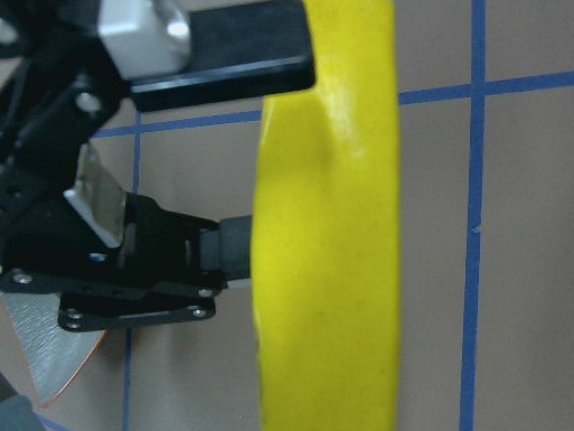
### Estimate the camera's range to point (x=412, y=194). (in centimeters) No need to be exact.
41 centimeters

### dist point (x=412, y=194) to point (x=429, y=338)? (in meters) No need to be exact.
0.11 meters

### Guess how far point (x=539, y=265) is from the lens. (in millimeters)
358 millimeters

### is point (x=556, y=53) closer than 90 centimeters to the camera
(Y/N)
Y

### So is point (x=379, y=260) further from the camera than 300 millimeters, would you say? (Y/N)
N

